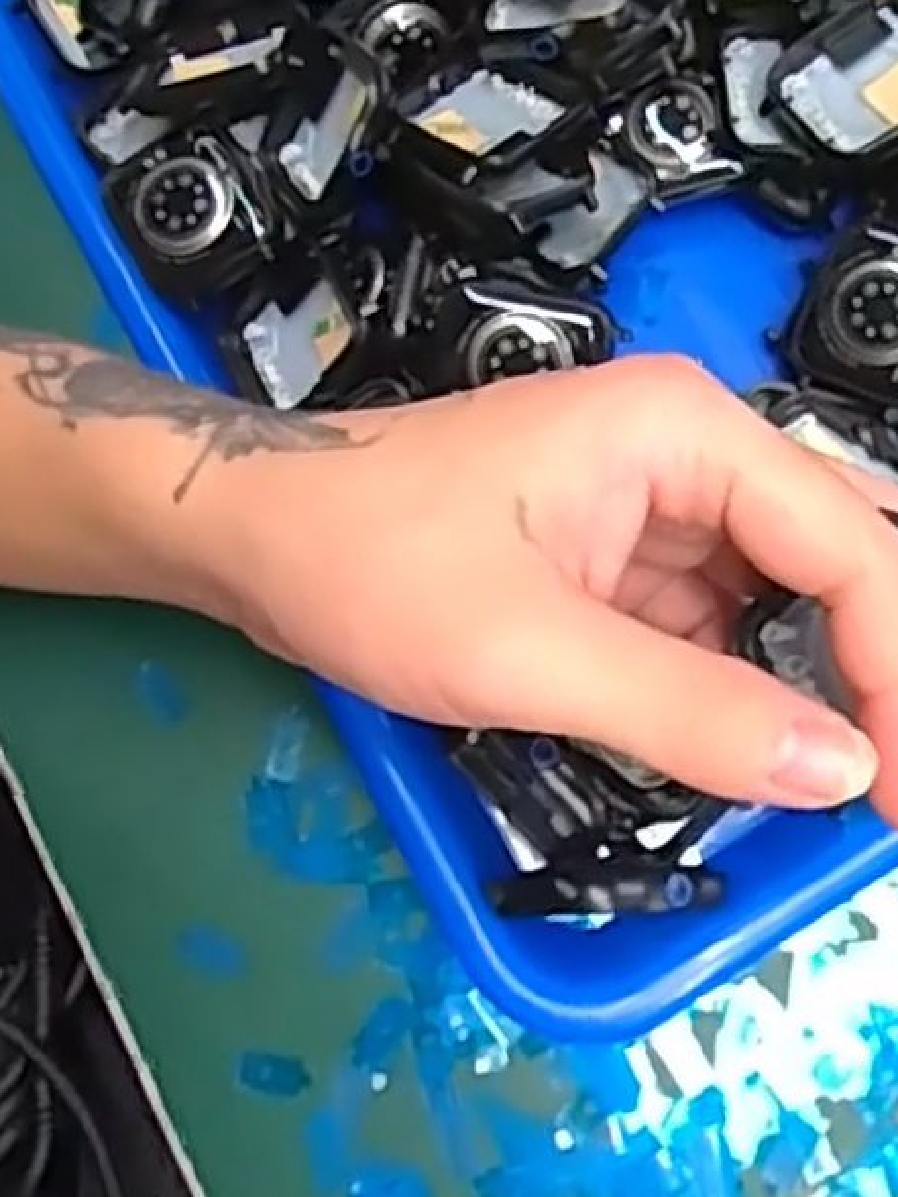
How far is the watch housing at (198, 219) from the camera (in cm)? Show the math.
Endpoints: (151, 146), (241, 284)
Real size ≈ 4.1 cm
Apparent size = √((241 − 151)² + (284 − 146)²) = 165 px
Focal length ≈ 1280 px
Depth = focal length × real size ÷ apparent size = 1280 × 4.1 ÷ 165 = 31.8 cm
